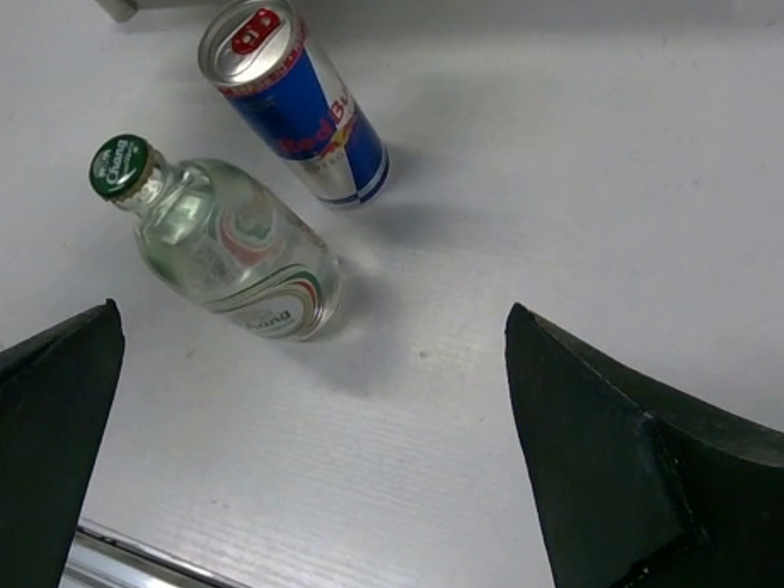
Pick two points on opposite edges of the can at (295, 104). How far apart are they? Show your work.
Actual size ≈ 4.8 cm
Opposite edges: (261, 136), (334, 70)
Apparent size = √((334 - 261)² + (136 - 70)²) = 98 px
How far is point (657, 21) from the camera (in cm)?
37.3
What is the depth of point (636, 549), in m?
0.083
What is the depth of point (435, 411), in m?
0.340
